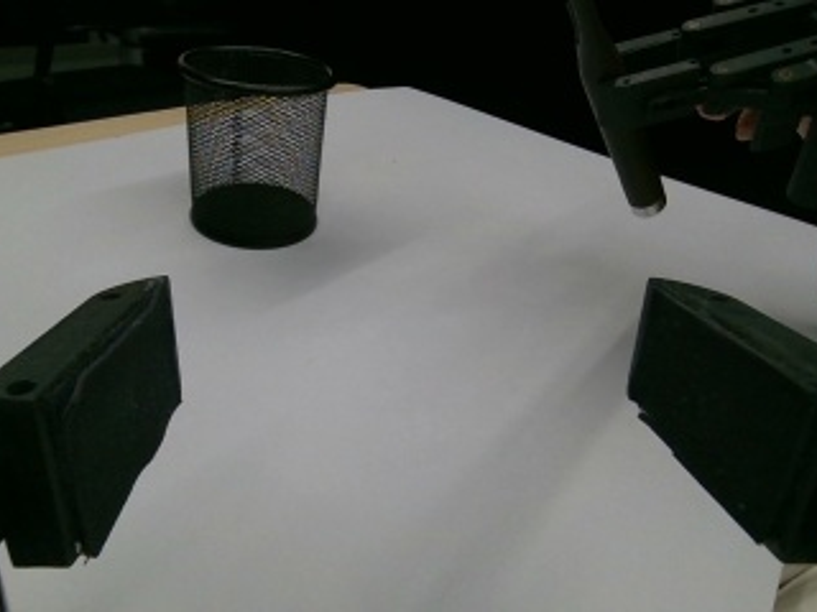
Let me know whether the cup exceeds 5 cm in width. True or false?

true

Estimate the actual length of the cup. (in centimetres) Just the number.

12.9

